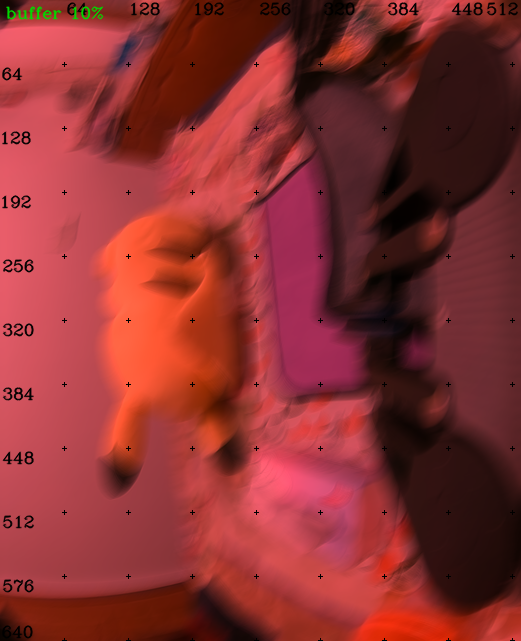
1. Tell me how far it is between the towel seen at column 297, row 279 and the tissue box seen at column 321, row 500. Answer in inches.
9 inches or so.
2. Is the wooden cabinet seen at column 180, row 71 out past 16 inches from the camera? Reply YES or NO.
YES.
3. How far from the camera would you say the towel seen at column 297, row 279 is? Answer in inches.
The camera is 14 inches from the towel seen at column 297, row 279.
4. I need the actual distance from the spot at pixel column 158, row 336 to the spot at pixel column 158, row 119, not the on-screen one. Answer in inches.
I get 57 inches.
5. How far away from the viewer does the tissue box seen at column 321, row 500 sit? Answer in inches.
Estimated at 9 inches.
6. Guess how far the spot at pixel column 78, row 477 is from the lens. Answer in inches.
The depth is 41 inches.
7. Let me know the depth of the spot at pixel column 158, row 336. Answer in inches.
I'd say 17 inches.
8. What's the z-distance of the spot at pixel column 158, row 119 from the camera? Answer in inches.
Estimated at 50 inches.
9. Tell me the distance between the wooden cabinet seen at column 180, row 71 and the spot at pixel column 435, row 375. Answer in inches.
My estimate is 61 inches.
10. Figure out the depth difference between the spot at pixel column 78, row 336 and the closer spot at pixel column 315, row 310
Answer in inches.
Depth difference is 35 inches.
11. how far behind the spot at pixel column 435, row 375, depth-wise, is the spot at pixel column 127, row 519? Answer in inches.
Something like 41 inches.
